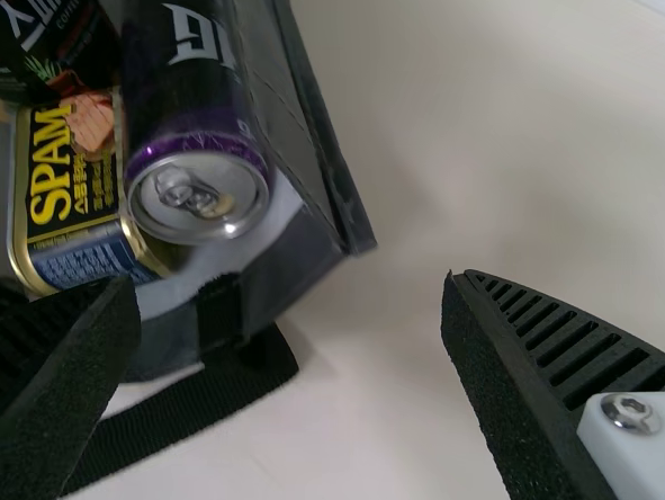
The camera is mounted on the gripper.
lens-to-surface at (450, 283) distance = 11.1 centimetres
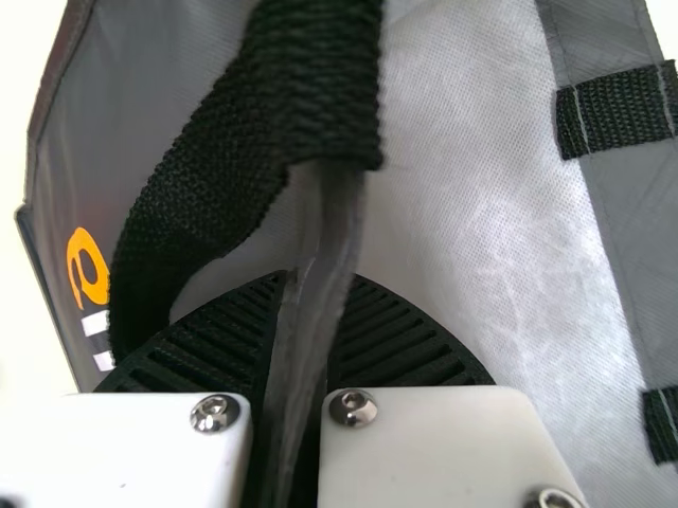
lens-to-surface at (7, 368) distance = 33.4 centimetres
